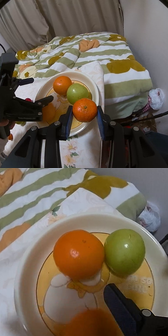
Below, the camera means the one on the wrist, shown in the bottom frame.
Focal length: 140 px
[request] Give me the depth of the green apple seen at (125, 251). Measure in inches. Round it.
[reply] Roughly 6 inches.
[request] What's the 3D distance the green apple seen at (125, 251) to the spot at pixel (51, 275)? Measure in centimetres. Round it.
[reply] Roughly 10 centimetres.
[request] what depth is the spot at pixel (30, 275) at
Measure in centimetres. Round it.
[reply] Roughly 15 centimetres.
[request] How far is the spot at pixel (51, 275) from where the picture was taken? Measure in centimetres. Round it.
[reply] Roughly 17 centimetres.
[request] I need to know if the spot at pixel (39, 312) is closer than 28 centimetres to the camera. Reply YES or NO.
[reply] YES.
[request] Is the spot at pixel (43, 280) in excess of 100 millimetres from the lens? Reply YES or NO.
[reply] YES.
